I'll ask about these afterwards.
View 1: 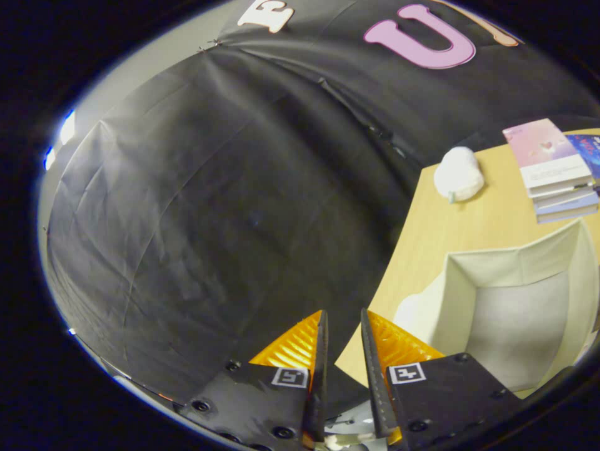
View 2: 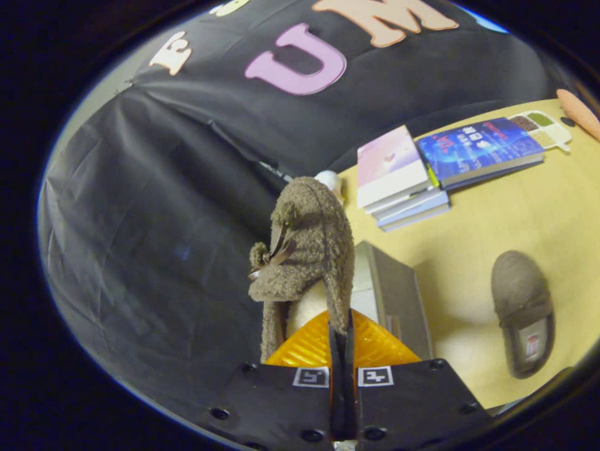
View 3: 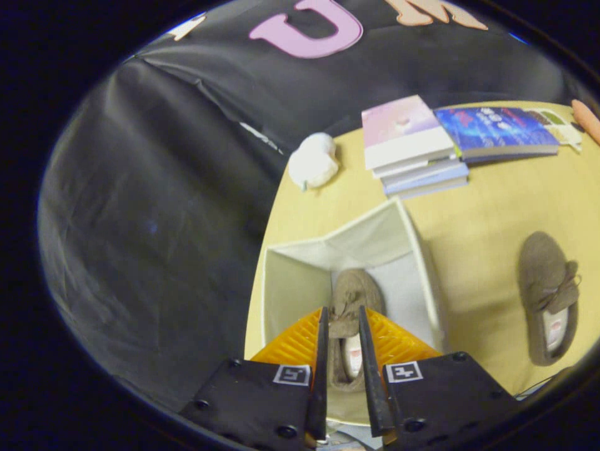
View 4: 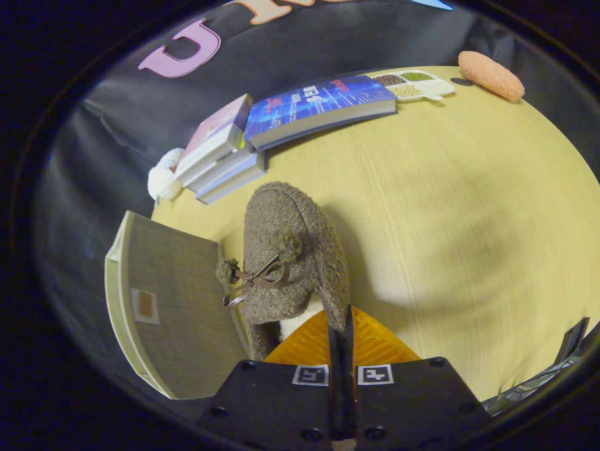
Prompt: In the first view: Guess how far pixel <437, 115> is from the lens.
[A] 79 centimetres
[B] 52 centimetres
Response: [B] 52 centimetres

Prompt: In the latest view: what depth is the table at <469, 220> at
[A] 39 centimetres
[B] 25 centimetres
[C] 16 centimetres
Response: [C] 16 centimetres

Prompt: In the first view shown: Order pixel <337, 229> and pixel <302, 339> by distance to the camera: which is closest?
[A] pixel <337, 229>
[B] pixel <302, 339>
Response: [B] pixel <302, 339>

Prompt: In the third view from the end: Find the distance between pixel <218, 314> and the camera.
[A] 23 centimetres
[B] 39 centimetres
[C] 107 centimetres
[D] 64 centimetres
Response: [D] 64 centimetres

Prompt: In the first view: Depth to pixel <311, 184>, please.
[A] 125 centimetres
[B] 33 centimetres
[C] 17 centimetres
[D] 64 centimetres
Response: [D] 64 centimetres

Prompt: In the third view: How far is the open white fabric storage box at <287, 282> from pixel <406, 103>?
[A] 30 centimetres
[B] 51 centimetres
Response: [B] 51 centimetres

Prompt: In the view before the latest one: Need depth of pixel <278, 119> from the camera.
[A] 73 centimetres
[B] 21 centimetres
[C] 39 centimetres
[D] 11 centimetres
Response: [A] 73 centimetres

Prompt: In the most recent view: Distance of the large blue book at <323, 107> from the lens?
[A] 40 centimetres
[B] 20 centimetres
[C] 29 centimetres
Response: [C] 29 centimetres

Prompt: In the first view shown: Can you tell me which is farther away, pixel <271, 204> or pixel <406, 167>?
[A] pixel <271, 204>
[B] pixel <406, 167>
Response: [B] pixel <406, 167>

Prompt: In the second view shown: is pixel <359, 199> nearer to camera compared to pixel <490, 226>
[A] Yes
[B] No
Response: [B] No

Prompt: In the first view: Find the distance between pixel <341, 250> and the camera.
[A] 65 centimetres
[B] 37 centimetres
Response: [A] 65 centimetres

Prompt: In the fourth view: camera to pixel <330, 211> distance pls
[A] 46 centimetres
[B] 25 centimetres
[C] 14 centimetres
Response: [B] 25 centimetres

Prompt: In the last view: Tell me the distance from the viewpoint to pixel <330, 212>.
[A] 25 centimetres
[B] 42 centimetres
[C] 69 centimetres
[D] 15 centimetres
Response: [A] 25 centimetres

